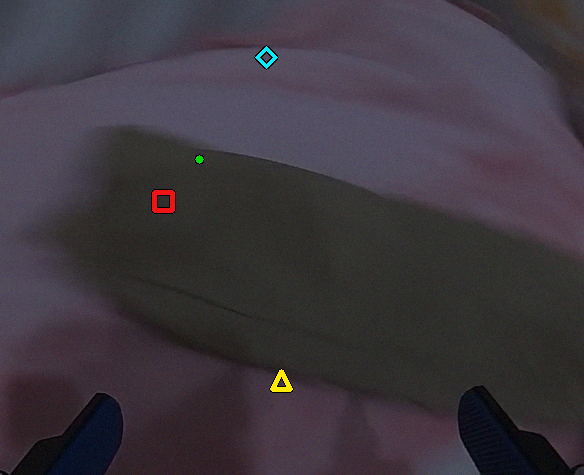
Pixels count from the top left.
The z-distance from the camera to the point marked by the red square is twenty-one centimetres.
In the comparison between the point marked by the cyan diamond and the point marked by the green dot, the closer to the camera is the point marked by the green dot.
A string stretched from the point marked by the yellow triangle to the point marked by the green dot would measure thirteen centimetres.
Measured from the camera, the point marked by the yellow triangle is eighteen centimetres away.
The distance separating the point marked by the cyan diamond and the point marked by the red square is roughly twenty-three centimetres.
